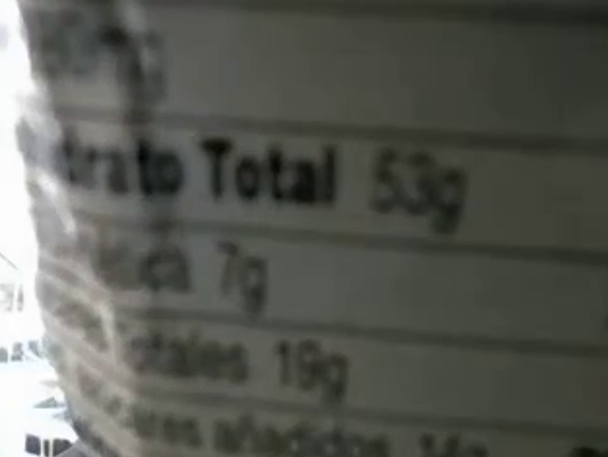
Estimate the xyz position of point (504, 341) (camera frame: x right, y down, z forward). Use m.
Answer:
(0.015, 0.008, 0.046)

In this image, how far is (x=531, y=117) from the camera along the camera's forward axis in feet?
0.137

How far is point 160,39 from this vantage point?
0.143 ft

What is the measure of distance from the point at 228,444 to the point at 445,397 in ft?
0.057

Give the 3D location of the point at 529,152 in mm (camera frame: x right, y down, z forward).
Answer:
(15, -5, 42)

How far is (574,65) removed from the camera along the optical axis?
41 mm

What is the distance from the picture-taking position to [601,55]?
4.0cm

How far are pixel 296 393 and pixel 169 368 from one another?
0.033 ft

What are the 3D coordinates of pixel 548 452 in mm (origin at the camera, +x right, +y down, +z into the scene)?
(19, 17, 48)

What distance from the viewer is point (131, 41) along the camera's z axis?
44 millimetres

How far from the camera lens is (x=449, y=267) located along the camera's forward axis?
4.5 centimetres

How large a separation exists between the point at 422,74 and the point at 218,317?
0.91 inches

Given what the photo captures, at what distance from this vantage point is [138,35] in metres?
0.044

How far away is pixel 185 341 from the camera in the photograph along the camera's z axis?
49 millimetres

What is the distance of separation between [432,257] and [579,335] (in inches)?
0.49

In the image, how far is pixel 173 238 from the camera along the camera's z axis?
1.86 inches
